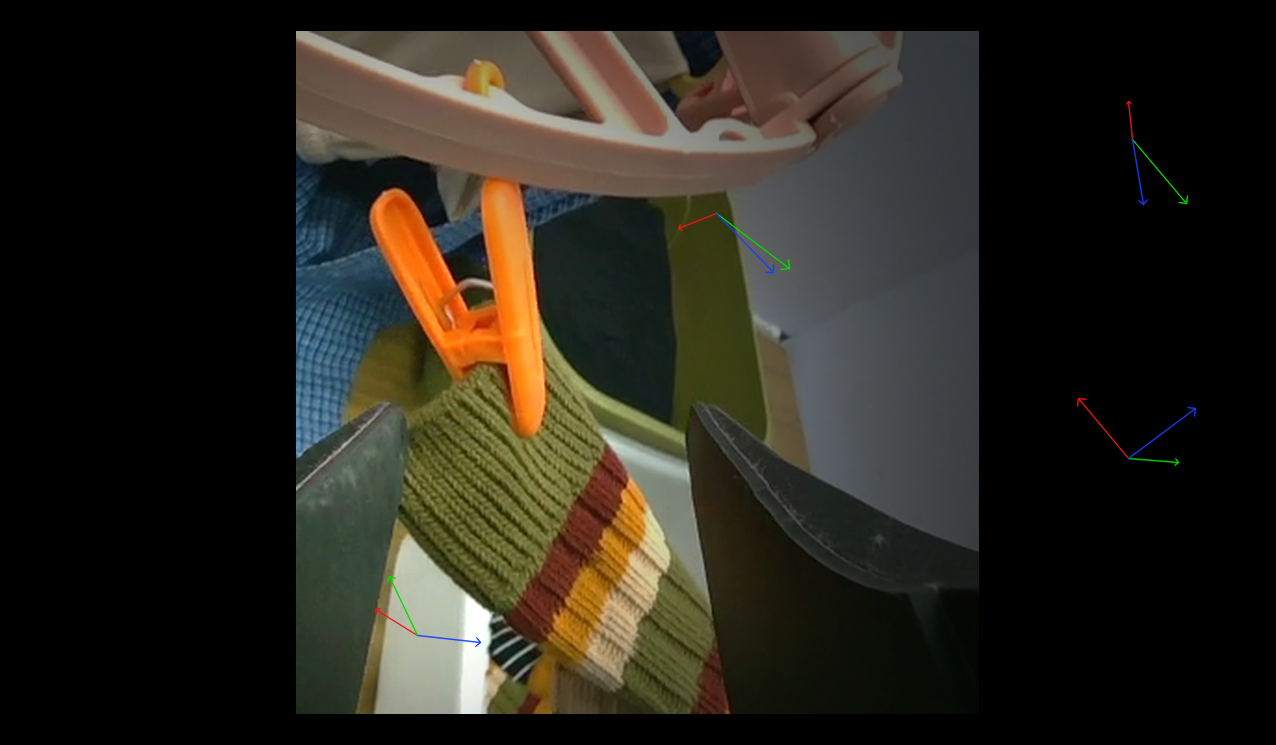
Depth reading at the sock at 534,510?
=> 0.157 metres.
